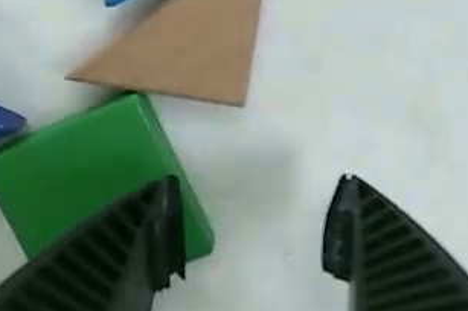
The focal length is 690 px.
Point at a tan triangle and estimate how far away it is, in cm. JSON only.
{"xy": [191, 49], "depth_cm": 12.6}
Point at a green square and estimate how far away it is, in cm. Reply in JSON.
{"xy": [63, 171], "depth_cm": 12.9}
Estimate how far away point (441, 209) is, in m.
0.136
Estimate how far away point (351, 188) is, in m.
0.120
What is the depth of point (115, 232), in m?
0.109
